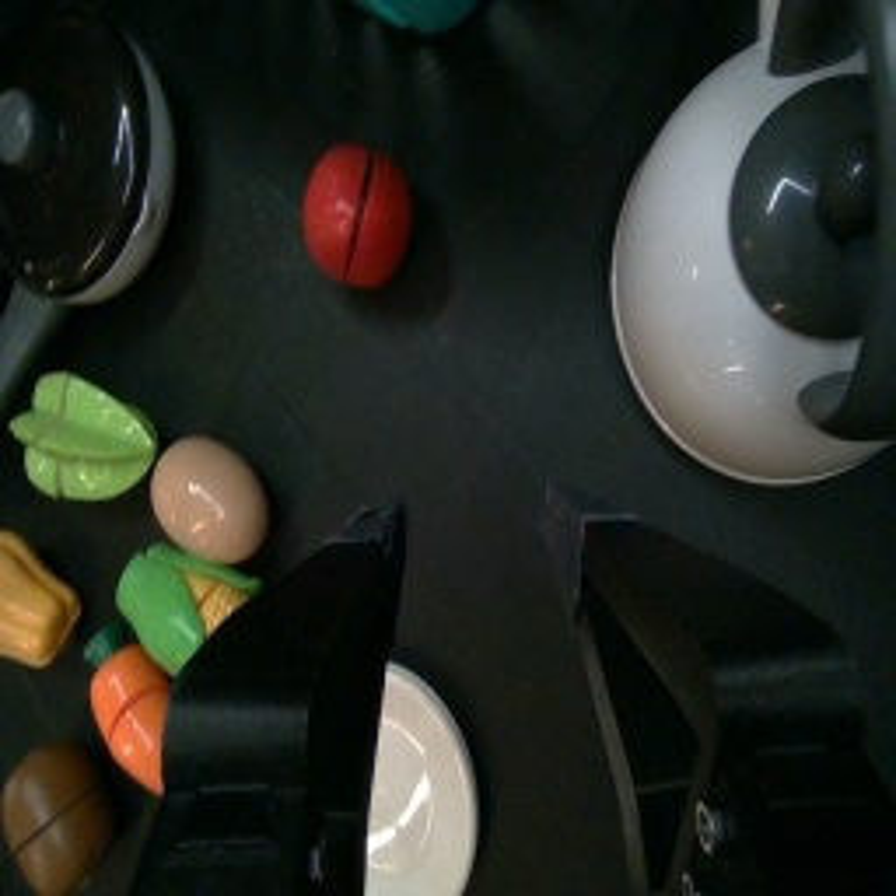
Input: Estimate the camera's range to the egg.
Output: About 251 mm.
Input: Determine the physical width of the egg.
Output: About 52 mm.
